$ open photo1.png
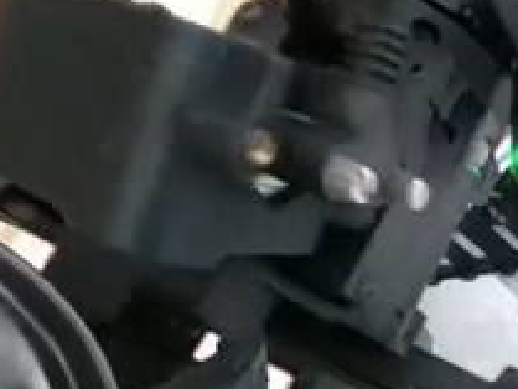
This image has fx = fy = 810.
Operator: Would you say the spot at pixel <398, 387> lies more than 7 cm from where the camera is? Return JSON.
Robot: {"result": true}
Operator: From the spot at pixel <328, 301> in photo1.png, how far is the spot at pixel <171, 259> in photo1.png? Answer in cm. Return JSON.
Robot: {"result_cm": 4.6}
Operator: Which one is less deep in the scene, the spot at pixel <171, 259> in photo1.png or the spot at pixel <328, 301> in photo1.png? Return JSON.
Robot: {"result": "spot at pixel <171, 259> in photo1.png"}
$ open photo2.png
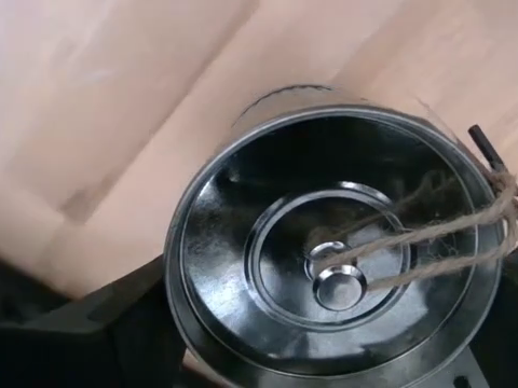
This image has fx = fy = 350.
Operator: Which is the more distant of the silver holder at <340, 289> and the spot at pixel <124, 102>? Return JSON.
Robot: {"result": "spot at pixel <124, 102>"}
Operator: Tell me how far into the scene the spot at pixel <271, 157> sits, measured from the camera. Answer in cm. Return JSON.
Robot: {"result_cm": 7.3}
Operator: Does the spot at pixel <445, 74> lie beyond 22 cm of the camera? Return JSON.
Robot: {"result": false}
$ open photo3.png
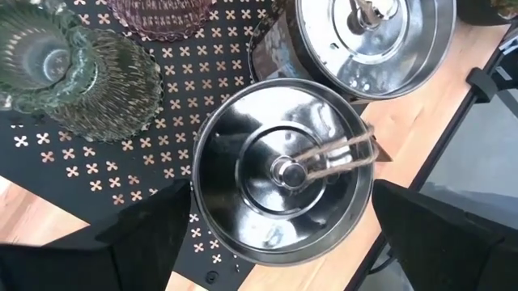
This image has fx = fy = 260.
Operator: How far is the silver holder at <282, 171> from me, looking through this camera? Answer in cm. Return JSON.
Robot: {"result_cm": 10.9}
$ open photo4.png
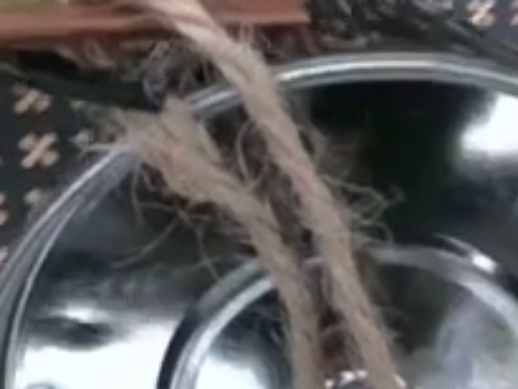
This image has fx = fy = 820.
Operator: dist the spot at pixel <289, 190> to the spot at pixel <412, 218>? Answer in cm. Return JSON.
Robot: {"result_cm": 1.5}
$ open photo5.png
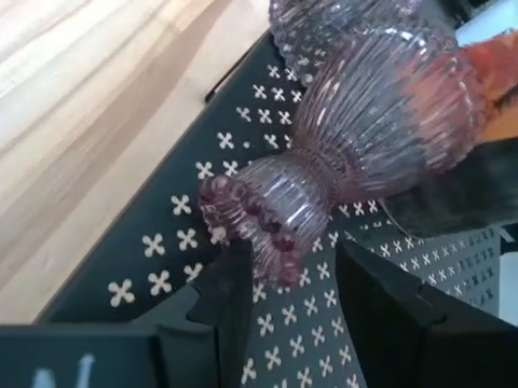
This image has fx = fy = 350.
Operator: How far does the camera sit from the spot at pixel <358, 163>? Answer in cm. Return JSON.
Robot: {"result_cm": 11.7}
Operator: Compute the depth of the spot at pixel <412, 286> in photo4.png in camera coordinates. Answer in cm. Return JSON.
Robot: {"result_cm": 7.7}
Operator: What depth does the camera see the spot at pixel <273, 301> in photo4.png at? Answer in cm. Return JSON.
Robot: {"result_cm": 7.5}
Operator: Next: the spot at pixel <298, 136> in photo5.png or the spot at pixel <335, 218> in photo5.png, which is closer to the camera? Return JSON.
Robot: {"result": "spot at pixel <298, 136> in photo5.png"}
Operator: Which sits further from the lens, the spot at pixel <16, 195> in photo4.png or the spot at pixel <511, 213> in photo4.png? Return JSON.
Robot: {"result": "spot at pixel <16, 195> in photo4.png"}
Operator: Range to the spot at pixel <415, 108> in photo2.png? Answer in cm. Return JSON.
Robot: {"result_cm": 16.7}
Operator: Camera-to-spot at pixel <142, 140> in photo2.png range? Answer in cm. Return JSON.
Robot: {"result_cm": 17.8}
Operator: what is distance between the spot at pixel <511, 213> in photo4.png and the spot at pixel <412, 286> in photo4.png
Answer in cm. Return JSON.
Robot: {"result_cm": 1.1}
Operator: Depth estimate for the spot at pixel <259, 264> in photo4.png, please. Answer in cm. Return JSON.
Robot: {"result_cm": 7.3}
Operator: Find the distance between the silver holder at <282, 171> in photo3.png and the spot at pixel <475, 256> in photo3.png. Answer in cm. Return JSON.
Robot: {"result_cm": 6.6}
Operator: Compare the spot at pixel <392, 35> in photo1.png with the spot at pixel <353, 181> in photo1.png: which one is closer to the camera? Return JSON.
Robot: {"result": "spot at pixel <353, 181> in photo1.png"}
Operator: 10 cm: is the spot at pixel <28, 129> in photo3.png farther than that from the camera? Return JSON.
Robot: {"result": true}
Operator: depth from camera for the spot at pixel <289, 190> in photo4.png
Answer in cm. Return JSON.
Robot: {"result_cm": 6.8}
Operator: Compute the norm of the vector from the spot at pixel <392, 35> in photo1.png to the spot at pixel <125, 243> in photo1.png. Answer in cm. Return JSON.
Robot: {"result_cm": 7.1}
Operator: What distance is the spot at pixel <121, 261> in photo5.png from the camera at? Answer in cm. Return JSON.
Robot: {"result_cm": 10.0}
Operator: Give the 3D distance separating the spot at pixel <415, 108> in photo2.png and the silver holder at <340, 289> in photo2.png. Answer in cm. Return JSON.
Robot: {"result_cm": 12.7}
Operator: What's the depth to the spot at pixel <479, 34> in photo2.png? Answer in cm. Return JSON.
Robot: {"result_cm": 15.3}
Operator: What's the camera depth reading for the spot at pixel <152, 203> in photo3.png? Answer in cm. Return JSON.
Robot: {"result_cm": 8.1}
